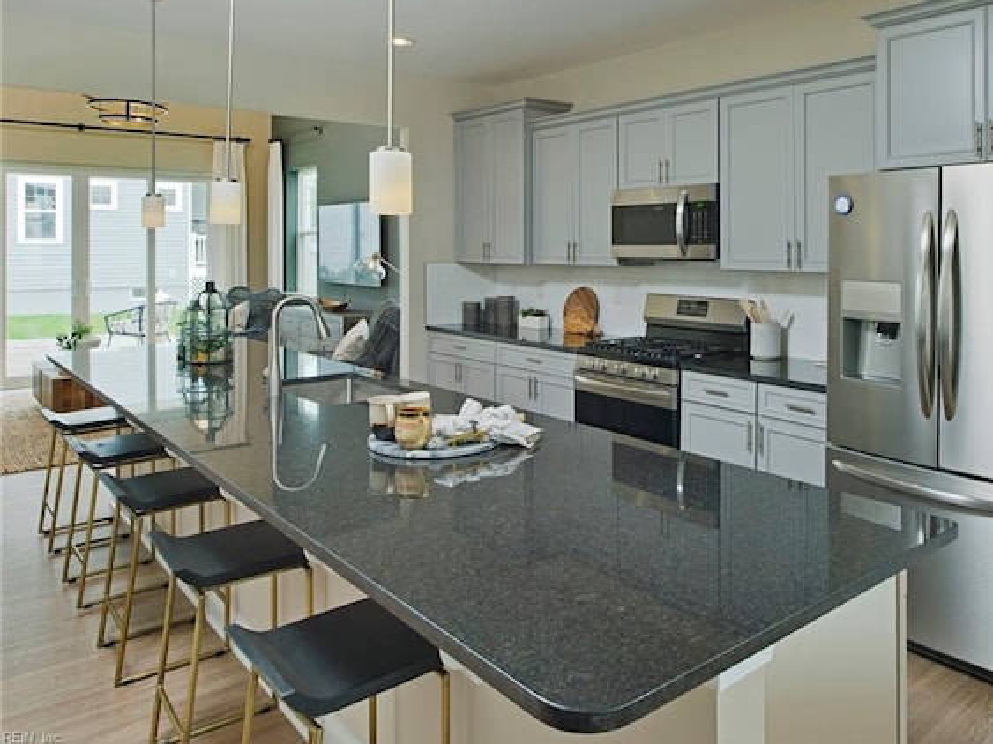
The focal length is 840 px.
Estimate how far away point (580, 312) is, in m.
5.441
